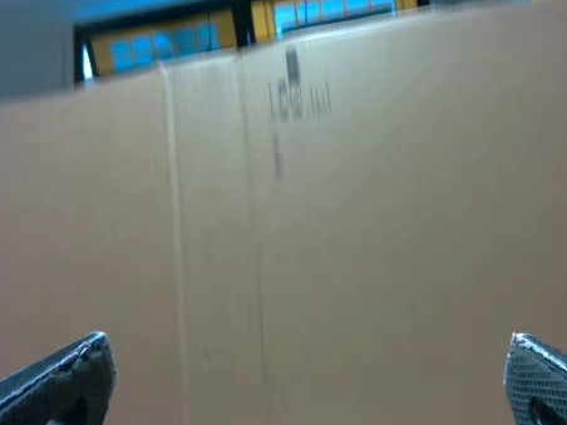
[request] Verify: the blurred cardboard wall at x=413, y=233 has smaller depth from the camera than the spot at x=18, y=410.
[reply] no
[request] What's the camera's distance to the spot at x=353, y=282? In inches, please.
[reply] I'd estimate 25.2 inches.
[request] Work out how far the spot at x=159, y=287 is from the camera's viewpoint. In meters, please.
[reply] Close to 0.705 meters.
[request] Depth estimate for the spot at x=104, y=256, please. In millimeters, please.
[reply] It's about 734 millimeters away.
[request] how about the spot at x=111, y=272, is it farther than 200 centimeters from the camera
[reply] no
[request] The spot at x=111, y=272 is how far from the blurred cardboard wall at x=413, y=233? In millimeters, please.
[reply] Straight line: 518 millimeters.
